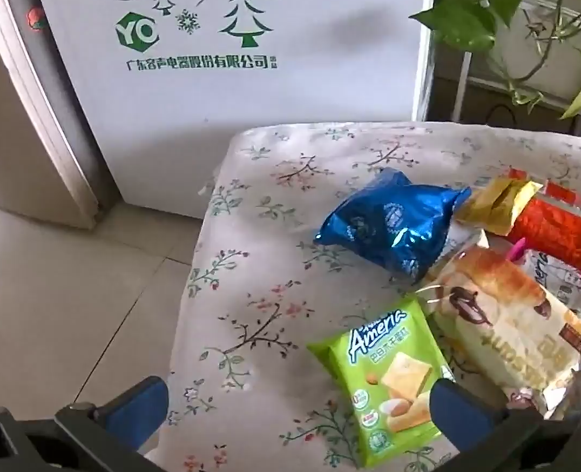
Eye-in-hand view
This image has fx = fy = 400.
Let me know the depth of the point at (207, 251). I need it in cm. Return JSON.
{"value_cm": 30}

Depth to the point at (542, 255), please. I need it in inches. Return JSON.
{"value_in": 10}

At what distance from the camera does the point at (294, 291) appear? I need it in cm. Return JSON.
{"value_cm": 27}

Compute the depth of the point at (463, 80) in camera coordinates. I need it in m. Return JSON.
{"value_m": 0.58}

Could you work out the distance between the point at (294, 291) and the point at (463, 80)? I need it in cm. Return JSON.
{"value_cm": 51}

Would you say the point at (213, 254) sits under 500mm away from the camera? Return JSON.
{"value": true}

